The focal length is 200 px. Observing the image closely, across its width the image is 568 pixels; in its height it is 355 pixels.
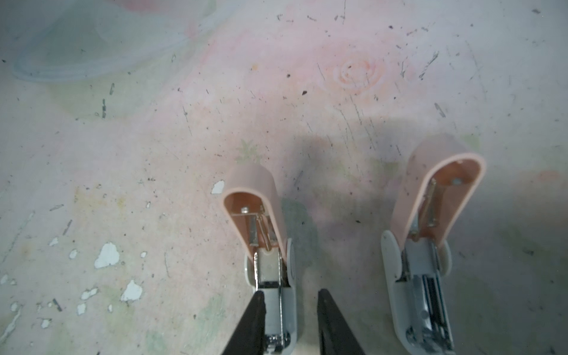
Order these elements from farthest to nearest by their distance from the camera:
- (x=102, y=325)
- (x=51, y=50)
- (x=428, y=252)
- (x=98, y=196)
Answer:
(x=51, y=50), (x=98, y=196), (x=102, y=325), (x=428, y=252)

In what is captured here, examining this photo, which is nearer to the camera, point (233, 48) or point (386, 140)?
point (386, 140)

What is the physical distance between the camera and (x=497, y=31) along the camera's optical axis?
0.516ft

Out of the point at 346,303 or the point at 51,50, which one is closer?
the point at 346,303

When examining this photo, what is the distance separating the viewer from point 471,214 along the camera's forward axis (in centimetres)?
12.7

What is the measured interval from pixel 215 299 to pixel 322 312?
0.296 feet

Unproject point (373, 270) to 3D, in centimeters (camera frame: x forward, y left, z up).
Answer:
(12.7, -5.8, -5.6)

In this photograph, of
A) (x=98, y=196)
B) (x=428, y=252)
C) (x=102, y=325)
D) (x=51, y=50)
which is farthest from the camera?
(x=51, y=50)

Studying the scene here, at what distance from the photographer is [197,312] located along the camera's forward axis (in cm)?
13.7

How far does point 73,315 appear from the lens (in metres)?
0.150

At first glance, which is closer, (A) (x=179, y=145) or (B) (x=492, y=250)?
(B) (x=492, y=250)

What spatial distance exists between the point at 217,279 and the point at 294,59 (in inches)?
7.01

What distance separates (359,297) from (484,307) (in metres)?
0.072

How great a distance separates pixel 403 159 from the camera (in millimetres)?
142

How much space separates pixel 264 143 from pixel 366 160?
79mm

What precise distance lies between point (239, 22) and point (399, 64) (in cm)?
15.2

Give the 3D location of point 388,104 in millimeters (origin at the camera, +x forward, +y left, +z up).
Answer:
(155, -81, 52)

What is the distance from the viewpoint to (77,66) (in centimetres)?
21.9

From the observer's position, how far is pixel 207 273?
0.143 metres

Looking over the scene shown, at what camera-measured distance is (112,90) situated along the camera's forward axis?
20.3 cm

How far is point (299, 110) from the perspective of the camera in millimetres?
166

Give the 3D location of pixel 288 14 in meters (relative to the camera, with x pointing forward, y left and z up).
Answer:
(0.194, -0.004, 0.142)

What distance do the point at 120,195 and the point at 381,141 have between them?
214 mm
